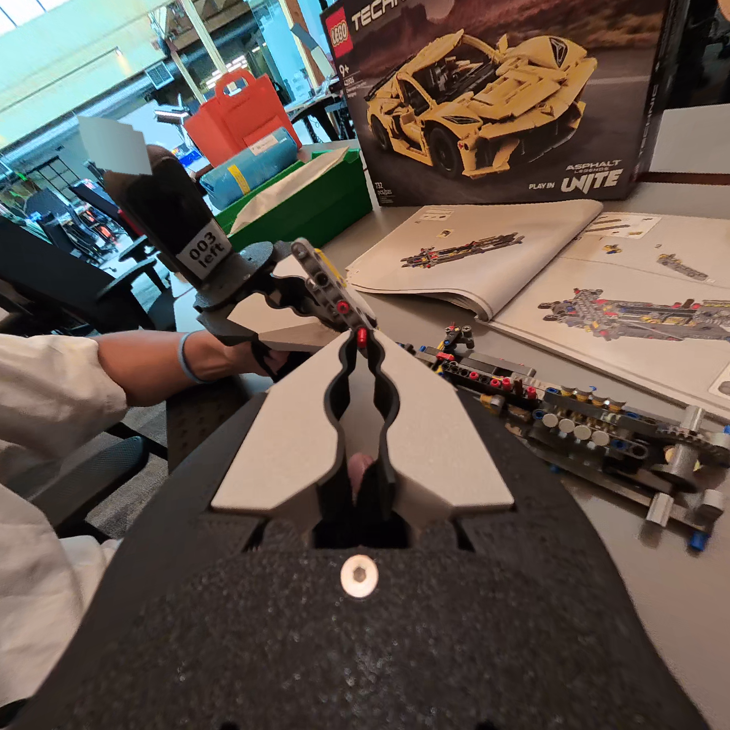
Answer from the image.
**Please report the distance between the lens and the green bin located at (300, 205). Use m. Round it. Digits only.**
0.51

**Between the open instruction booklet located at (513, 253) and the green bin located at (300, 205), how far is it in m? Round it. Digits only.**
0.36

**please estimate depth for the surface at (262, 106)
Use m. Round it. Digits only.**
1.18

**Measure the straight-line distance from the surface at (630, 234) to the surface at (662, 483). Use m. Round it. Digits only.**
0.25

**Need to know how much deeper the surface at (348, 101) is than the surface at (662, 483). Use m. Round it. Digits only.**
0.31

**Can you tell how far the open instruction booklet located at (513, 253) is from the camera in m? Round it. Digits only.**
0.32

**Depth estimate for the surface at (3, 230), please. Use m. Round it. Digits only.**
1.11

